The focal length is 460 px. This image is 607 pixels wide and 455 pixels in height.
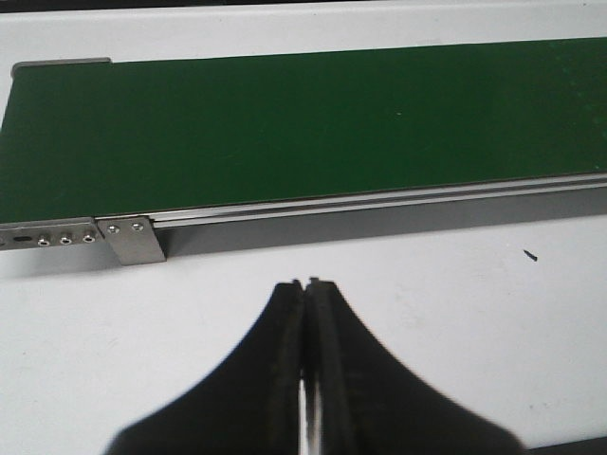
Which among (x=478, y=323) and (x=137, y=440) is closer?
(x=137, y=440)

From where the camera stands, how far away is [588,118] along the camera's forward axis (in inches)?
14.94

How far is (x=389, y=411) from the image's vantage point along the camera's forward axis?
66mm

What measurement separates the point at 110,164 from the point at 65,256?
93 millimetres

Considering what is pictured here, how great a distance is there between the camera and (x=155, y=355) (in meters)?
0.335

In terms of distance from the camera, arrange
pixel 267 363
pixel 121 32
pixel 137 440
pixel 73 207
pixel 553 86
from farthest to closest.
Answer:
pixel 121 32, pixel 553 86, pixel 73 207, pixel 267 363, pixel 137 440

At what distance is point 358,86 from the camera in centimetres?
38.8

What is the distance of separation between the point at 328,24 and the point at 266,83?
19.3 centimetres

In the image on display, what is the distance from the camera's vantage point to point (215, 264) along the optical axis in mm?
374

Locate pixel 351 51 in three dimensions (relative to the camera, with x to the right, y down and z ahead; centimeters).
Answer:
(4.1, -13.6, 41.0)

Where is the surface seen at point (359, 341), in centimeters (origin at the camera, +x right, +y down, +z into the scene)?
(1.1, 2.6, 8.8)

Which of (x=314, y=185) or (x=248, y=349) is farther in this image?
(x=314, y=185)

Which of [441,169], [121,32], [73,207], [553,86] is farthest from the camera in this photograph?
[121,32]

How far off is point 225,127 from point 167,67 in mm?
82

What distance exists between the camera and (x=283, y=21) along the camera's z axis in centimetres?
53.4

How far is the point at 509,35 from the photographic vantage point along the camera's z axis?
0.540m

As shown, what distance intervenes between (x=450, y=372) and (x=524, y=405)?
0.053 meters

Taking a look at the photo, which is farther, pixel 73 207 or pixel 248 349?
pixel 73 207

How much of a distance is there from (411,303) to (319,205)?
4.33 inches

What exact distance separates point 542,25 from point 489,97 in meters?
0.242

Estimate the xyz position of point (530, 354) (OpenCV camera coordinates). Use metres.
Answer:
(0.167, 0.110, 0.347)

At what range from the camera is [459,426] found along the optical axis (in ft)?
0.203

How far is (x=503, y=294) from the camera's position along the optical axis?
1.216ft
